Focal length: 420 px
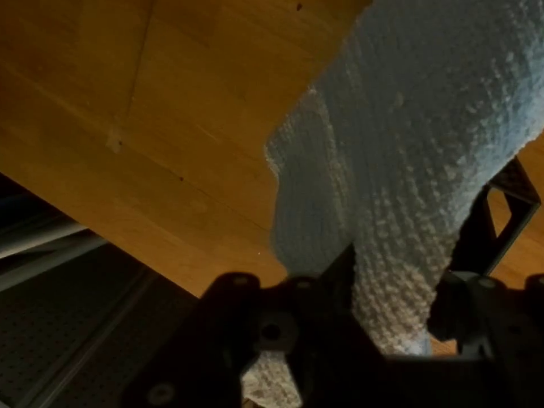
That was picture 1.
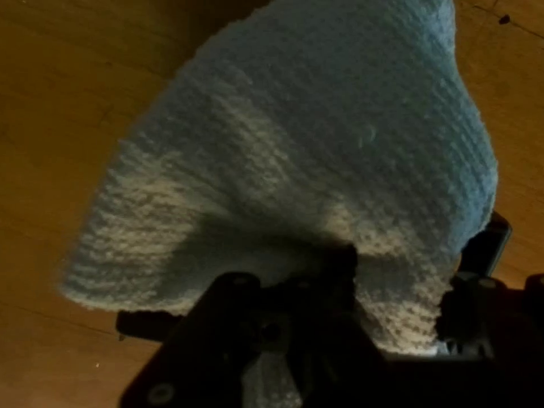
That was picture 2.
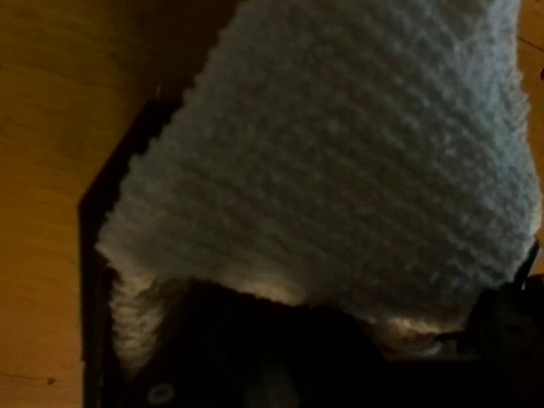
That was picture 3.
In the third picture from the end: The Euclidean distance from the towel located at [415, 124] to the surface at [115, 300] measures 1.113m.
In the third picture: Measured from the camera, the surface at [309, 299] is 0.116m away.
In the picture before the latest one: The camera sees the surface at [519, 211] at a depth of 0.279m.
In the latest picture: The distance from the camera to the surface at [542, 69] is 0.238m.
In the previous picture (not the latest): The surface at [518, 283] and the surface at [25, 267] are 0.361m apart.
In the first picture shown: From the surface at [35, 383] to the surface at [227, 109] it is 0.818m.
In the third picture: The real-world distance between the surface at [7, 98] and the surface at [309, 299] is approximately 0.184m.
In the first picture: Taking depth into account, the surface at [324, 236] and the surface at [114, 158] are 0.432m apart.
